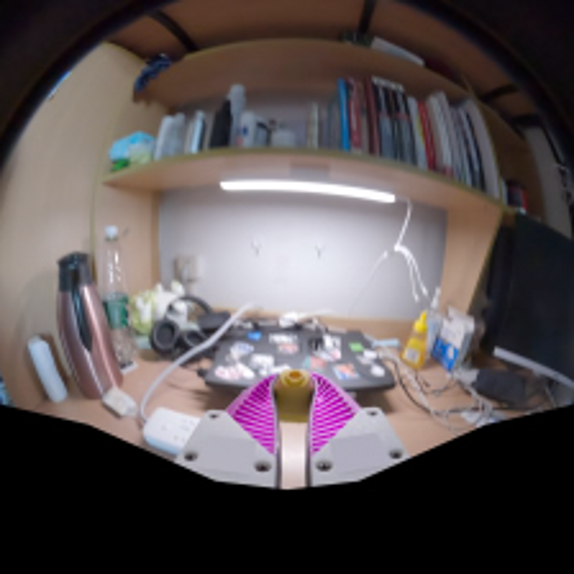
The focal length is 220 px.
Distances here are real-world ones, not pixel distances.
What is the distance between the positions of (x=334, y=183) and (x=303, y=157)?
16.8 centimetres

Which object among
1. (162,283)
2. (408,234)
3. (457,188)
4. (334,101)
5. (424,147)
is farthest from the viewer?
(162,283)

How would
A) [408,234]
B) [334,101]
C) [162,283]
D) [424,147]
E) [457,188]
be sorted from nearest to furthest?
[457,188] → [424,147] → [334,101] → [408,234] → [162,283]

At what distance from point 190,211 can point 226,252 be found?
21.1 centimetres

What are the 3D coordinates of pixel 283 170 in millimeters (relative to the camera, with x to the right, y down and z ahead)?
(-9, -248, 435)

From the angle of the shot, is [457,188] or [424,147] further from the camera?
[424,147]

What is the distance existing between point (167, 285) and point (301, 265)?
0.536 metres

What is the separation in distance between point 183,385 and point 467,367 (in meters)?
0.730

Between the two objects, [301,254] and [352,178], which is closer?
[352,178]

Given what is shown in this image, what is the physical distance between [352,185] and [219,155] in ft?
1.082

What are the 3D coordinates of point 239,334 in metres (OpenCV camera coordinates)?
(-0.117, 0.117, 0.532)

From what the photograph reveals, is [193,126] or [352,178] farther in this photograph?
[352,178]

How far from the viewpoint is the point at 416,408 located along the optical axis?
0.350 metres

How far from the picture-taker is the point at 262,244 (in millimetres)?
766

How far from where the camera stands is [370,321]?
63.4 cm

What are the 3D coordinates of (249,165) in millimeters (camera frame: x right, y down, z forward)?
(-77, -247, 406)

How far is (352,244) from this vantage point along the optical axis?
754 mm

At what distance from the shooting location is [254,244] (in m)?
0.766

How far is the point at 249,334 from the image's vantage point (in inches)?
21.06

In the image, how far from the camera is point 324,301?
2.654 feet

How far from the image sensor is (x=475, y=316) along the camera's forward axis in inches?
18.22

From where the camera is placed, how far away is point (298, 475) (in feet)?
0.741

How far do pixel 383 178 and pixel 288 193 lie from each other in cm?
38.4
